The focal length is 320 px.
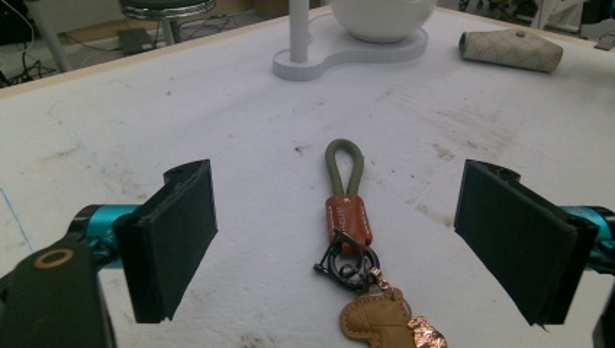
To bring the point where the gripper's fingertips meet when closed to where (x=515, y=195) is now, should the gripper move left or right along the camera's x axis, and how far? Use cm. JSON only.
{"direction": "right", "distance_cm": 4.3}

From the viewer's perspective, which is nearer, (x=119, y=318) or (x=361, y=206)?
(x=119, y=318)

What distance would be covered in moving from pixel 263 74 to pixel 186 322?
0.274 metres

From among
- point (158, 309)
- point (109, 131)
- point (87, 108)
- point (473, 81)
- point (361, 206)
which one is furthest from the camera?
point (473, 81)

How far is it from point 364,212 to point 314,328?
0.236 ft

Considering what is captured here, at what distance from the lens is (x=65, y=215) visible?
191mm

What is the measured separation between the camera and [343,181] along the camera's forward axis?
0.737 ft

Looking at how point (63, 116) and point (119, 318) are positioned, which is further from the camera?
point (63, 116)

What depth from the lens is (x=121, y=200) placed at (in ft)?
0.662

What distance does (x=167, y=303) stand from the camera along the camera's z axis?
0.236 feet

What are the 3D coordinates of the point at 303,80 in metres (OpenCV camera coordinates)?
(-0.004, -0.102, 0.343)

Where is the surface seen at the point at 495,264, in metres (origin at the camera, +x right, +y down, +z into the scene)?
(0.051, 0.025, 0.085)

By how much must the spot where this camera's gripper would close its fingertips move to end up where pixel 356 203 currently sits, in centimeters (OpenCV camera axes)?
(1.9, 1.0, 7.6)

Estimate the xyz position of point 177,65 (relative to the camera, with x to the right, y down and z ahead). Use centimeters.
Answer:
(-15.0, -12.5, 36.1)

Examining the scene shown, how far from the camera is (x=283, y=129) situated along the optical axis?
0.889 feet

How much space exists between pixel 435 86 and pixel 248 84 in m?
0.206

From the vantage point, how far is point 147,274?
0.222 feet

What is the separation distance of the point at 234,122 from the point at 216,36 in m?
0.234

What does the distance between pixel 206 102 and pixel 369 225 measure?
7.98 inches

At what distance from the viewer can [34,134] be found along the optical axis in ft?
0.827

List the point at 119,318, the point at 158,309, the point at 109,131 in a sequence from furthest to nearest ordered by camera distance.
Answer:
the point at 109,131, the point at 119,318, the point at 158,309

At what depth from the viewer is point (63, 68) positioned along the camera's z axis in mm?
1455

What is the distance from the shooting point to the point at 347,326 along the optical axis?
0.145 meters

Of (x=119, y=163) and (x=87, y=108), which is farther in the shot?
(x=87, y=108)

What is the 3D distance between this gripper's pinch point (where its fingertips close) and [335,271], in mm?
66

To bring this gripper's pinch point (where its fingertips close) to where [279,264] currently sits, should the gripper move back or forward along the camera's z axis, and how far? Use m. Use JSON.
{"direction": "forward", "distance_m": 0.059}

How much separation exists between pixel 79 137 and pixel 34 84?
12.6cm
